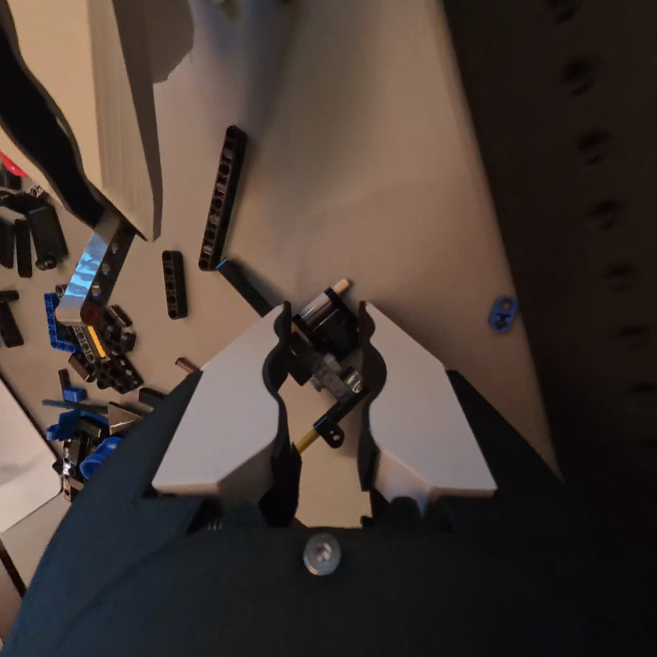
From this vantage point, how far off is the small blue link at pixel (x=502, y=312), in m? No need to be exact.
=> 0.13 m
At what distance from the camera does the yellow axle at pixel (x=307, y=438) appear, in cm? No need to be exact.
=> 15 cm
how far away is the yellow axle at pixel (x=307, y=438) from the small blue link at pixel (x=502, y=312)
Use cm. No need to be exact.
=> 11 cm
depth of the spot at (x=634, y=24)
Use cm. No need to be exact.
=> 10 cm
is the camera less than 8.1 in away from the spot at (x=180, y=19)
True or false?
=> True
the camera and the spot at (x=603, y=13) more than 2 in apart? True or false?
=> True
